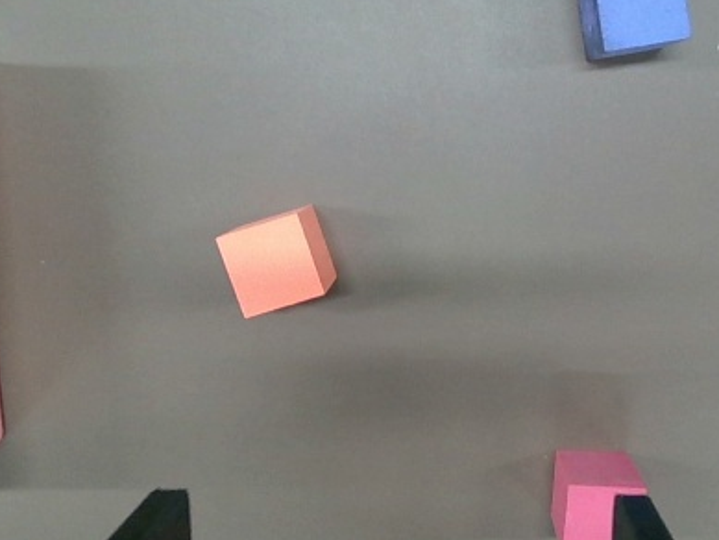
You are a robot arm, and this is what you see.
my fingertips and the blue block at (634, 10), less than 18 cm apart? no
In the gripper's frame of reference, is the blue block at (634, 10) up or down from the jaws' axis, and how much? up by 18.6 cm
